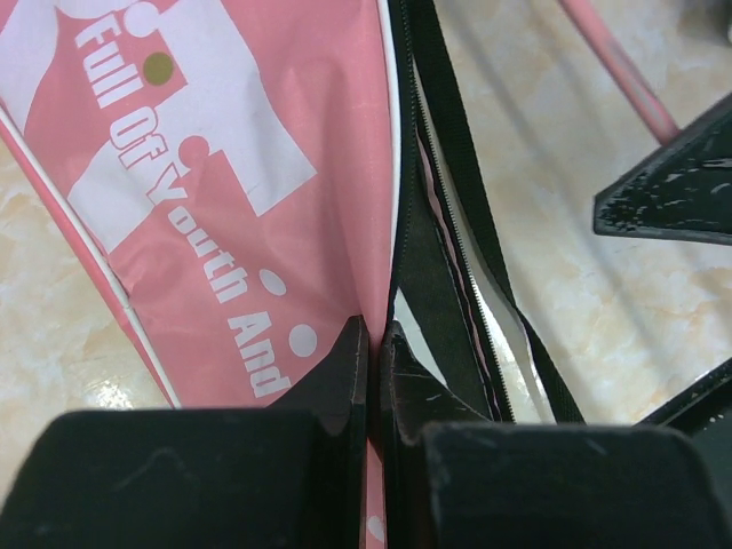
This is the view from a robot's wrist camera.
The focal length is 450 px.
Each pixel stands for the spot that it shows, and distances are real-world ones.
Input: Report the point-to-point distance between pixel (233,516) and pixel (368,117).
Output: approx. 12.1 centimetres
Input: Report the point-to-point distance between pixel (539,292) and pixel (609,141).
Output: approx. 9.2 centimetres
Input: Report the point-to-point distance between pixel (397,213) and pixel (515,136).
Output: approx. 13.4 centimetres
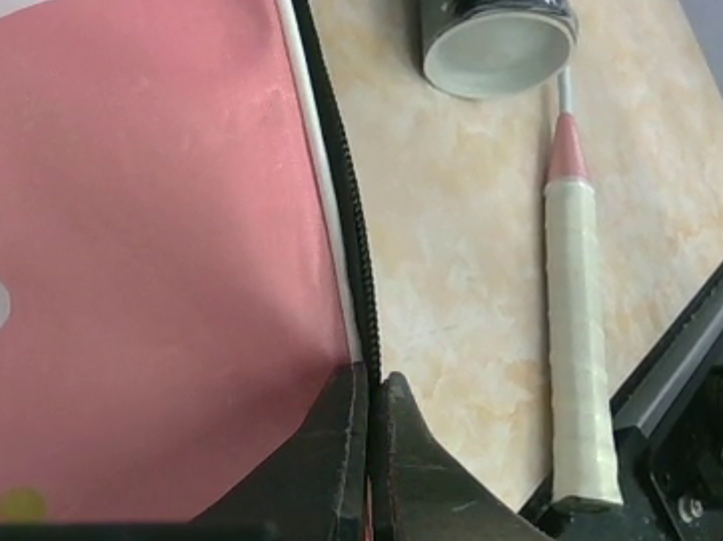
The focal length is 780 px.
Input: Report the point-to-point distance between pixel (576,272) and pixel (150,476).
Output: approx. 26.6 centimetres
Input: Report the point-to-point distance between pixel (256,510) and pixel (186,48).
Output: approx. 10.3 centimetres
Input: Report the point-to-point distance between pixel (62,158) and pixel (176,98).
Output: approx. 2.6 centimetres
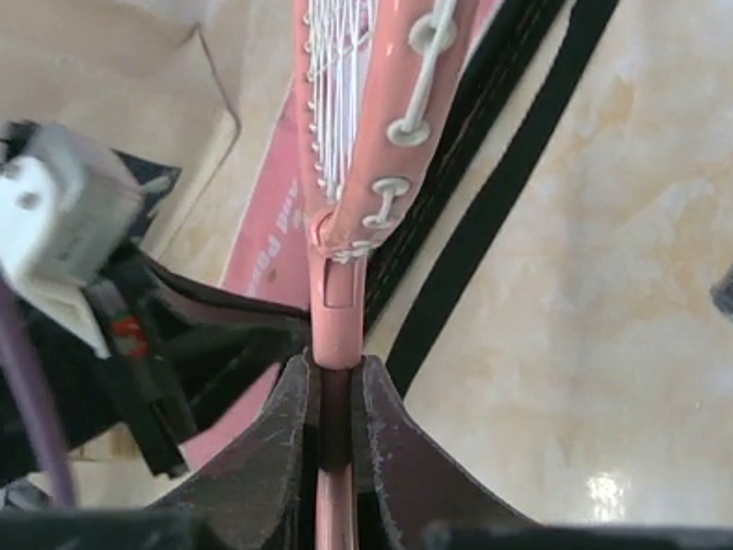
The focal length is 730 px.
Input: Report the point-to-point distance between pixel (138,25) and pixel (640,197).
Output: approx. 43.4 centimetres
Input: Report the point-to-point distance between pixel (361,149) and pixel (263,458).
Output: approx. 4.2 centimetres
Input: Report the point-to-point distance between pixel (179,443) and pixel (439,10).
Output: approx. 28.0 centimetres
